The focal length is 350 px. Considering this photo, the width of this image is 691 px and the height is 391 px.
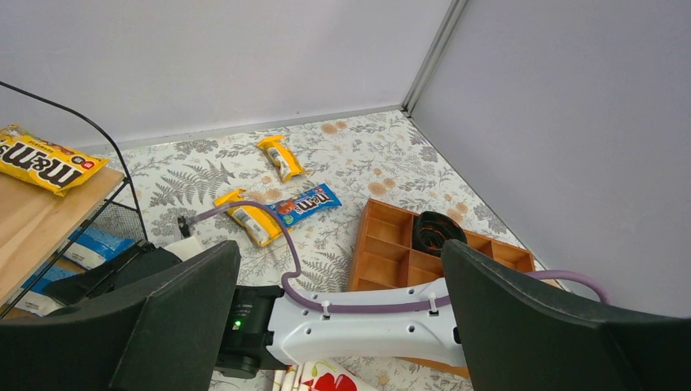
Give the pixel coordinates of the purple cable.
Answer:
(292, 251)

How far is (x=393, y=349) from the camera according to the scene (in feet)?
0.98

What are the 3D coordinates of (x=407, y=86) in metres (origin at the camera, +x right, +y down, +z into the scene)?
(0.170, -0.316, 0.982)

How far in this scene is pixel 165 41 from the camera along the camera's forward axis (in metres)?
0.56

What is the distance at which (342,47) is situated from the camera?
29.94 inches

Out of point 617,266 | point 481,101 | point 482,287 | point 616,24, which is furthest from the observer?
point 481,101

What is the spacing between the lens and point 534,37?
2.350ft

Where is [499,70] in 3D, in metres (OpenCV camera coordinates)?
(0.347, -0.295, 0.796)

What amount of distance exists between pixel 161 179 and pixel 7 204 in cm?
27.4

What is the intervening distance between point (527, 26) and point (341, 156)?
475mm

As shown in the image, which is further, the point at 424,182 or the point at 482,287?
the point at 424,182

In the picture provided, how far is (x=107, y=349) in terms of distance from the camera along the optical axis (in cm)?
6.6

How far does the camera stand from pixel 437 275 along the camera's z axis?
62.2 centimetres

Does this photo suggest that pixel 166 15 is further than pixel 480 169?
No

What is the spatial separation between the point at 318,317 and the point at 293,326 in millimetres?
23

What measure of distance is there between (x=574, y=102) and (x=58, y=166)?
83.5 centimetres

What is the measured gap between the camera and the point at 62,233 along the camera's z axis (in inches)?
13.45

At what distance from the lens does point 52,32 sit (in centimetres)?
47.8
